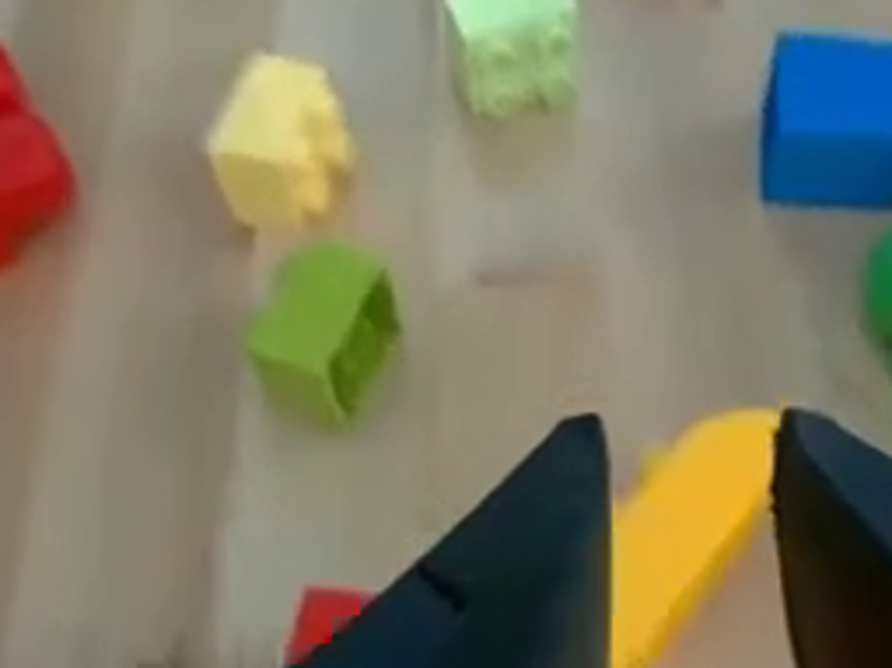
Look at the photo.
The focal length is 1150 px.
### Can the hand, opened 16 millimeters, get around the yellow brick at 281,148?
nope

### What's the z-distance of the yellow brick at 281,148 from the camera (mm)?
272

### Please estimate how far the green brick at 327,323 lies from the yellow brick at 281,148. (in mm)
51

